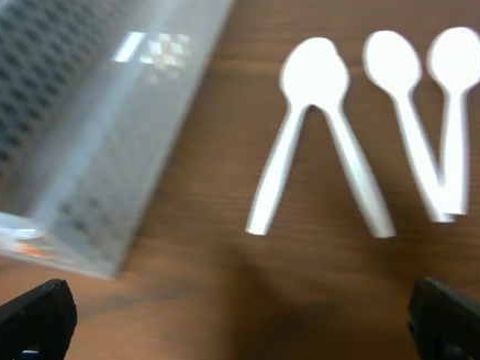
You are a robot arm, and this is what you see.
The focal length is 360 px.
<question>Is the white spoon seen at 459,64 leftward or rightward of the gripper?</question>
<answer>right</answer>
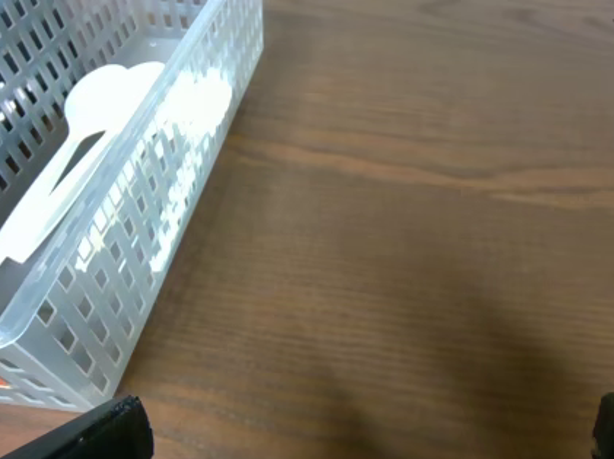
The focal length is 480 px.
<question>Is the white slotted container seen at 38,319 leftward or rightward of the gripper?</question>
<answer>left</answer>
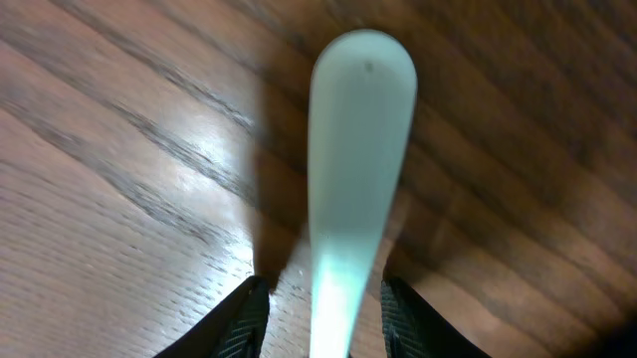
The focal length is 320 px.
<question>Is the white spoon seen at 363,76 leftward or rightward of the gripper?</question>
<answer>right</answer>
